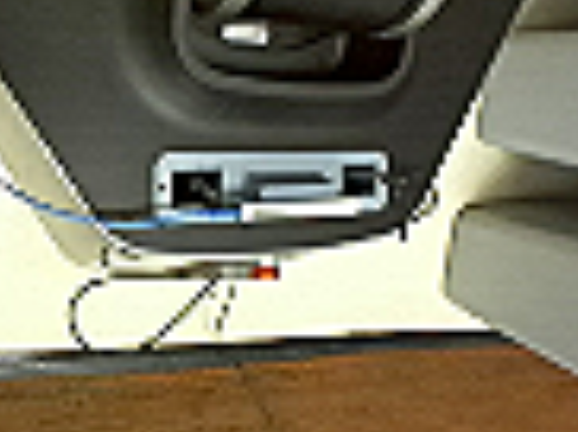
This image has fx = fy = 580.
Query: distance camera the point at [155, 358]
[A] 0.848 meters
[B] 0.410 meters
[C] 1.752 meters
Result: [A]
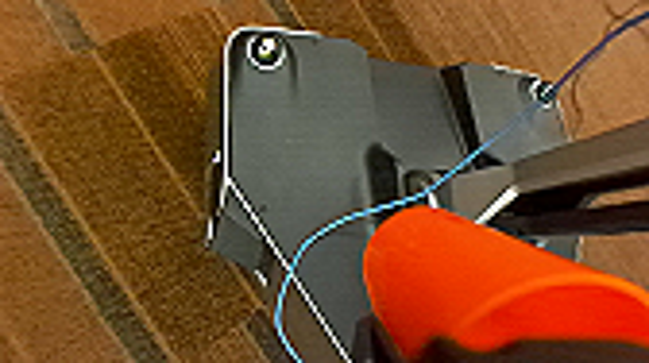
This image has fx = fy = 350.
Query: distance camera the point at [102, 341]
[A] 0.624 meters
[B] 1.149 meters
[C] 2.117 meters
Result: [A]
